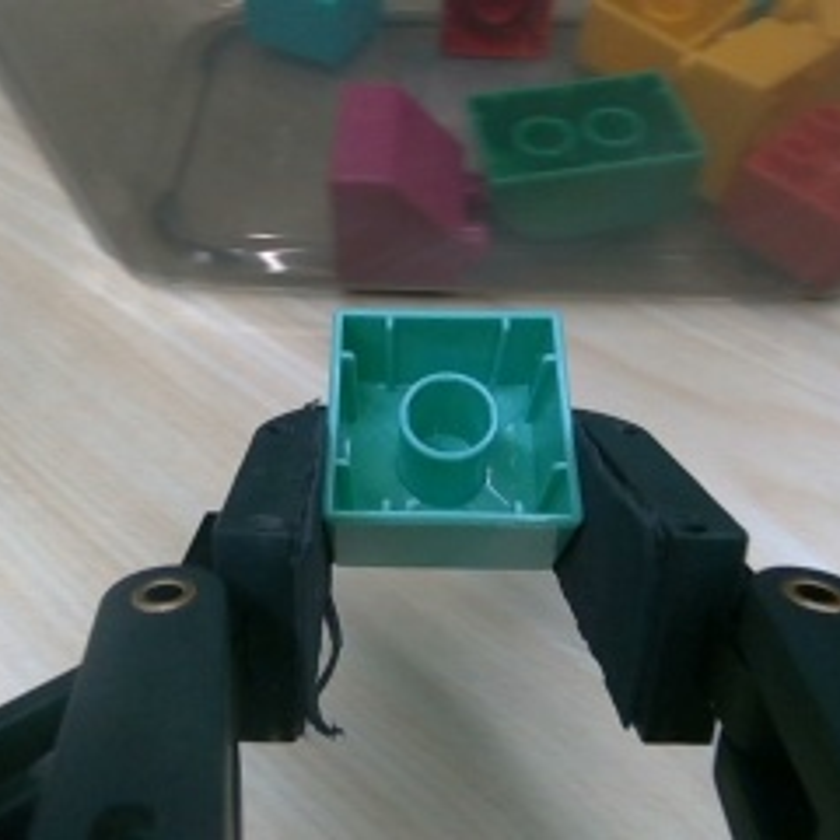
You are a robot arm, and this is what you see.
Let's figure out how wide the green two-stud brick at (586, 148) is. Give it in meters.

I'd put it at 0.039 m.

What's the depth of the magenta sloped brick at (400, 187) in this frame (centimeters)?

I'd estimate 15.2 cm.

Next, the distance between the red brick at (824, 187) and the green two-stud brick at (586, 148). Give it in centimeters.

My estimate is 5.0 cm.

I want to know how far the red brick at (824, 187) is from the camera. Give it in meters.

Around 0.149 m.

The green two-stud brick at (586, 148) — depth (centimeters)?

About 14.2 cm.

